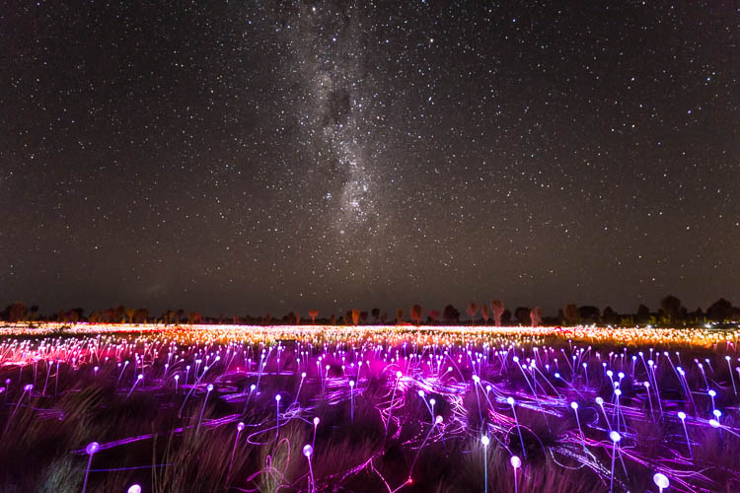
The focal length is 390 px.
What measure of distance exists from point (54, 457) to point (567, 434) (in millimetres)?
4519

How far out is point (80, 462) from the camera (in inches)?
117

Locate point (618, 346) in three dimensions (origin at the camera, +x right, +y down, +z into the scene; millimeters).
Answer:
(7304, 2948, 11602)

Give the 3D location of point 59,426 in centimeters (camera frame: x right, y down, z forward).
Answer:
(-284, 165, 361)

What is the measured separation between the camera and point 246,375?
713 centimetres

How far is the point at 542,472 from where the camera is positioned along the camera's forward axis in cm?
281

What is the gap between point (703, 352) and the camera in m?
9.14

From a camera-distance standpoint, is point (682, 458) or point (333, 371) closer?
point (682, 458)

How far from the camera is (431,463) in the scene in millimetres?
3387

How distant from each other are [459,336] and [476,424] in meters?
14.7

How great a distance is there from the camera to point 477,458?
10.5 feet

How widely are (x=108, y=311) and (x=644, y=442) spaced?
2993 inches

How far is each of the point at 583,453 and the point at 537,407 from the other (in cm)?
118

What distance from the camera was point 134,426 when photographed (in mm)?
3832

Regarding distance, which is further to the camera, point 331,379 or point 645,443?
point 331,379

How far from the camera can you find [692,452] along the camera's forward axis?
11.6 ft

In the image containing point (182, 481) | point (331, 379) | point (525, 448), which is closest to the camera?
point (182, 481)

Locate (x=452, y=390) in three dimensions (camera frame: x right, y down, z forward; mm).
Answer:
(1218, 2137, 5828)

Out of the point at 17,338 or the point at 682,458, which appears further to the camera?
the point at 17,338

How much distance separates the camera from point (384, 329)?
2969 cm

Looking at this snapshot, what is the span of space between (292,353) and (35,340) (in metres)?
12.2

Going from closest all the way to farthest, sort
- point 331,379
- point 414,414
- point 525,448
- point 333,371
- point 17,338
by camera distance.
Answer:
point 525,448 → point 414,414 → point 331,379 → point 333,371 → point 17,338

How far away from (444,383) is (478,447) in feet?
9.96
